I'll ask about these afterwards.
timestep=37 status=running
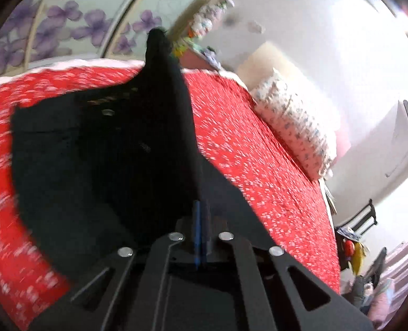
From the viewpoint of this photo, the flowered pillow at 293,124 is 0.88 meters away.
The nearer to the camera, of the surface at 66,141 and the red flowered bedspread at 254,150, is the surface at 66,141.
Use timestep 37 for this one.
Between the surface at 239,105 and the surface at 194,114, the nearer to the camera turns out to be the surface at 194,114.
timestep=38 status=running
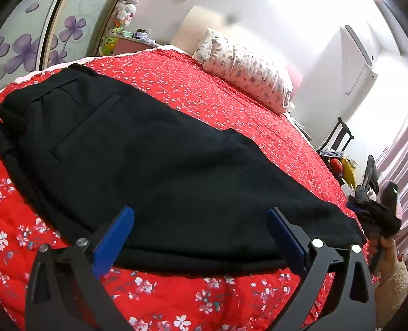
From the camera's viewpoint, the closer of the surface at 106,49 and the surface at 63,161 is the surface at 63,161.
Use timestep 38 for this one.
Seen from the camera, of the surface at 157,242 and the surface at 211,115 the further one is the surface at 211,115.
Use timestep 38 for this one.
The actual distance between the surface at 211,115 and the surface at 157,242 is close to 0.35 meters.
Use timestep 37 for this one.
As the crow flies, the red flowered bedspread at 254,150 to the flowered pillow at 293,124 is 0.54 meters.
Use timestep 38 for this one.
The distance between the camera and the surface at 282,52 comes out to 1.35 meters.
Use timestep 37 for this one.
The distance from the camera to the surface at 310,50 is 1.09 meters.
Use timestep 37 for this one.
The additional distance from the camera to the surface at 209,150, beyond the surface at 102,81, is 0.12 meters.
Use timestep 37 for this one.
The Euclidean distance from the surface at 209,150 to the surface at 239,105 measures 0.55 meters.
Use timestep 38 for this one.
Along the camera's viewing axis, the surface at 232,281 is 0.10 meters out.
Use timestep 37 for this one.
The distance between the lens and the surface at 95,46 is 0.85 meters.
